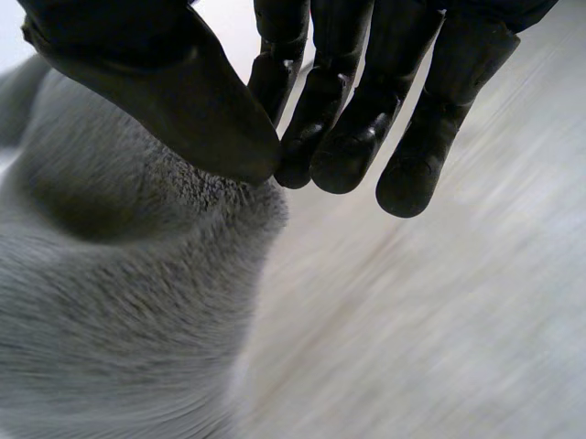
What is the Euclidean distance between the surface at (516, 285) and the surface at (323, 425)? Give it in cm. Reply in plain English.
The distance separating the surface at (516, 285) and the surface at (323, 425) is roughly 41.6 centimetres.
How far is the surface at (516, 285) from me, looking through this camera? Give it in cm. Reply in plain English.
The estimated depth of the surface at (516, 285) from the camera is 64.0 centimetres.
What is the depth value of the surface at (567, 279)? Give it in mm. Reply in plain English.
The estimated depth of the surface at (567, 279) from the camera is 628 millimetres.
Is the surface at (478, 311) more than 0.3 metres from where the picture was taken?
yes
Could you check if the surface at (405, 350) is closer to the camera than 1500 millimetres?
yes
